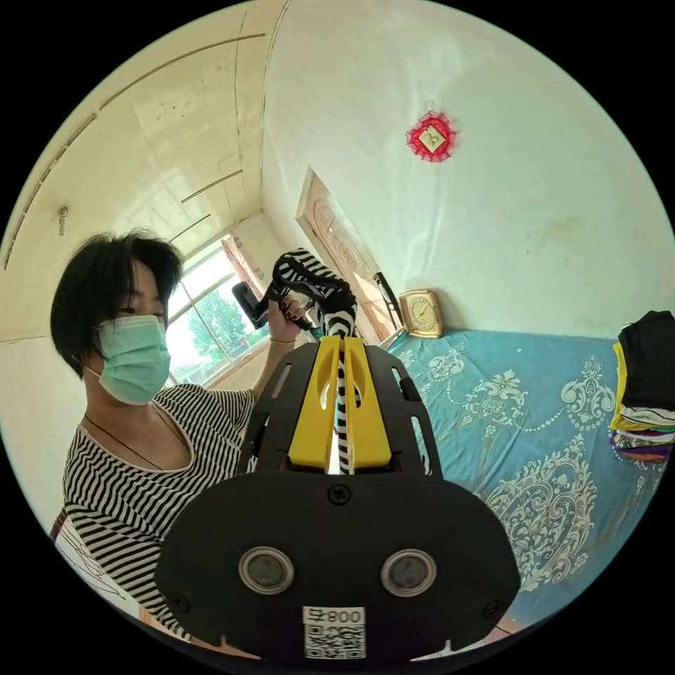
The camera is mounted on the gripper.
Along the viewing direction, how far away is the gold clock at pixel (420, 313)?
124.4 cm
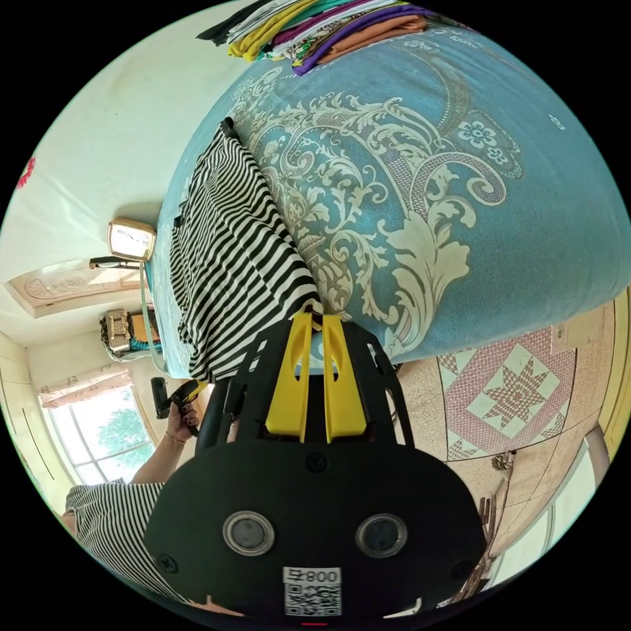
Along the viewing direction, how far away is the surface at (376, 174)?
12.6 cm
